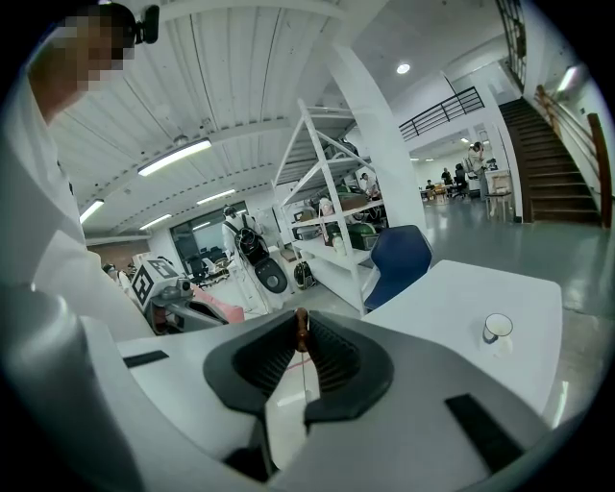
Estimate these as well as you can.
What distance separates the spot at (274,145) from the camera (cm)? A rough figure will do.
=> 295 centimetres
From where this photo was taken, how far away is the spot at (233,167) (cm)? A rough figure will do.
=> 328 centimetres
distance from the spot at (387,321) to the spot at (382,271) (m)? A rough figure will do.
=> 0.72 metres
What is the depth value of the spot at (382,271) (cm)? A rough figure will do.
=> 110 centimetres
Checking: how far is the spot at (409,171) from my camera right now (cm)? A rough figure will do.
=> 96 centimetres
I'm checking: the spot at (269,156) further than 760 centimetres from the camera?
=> No
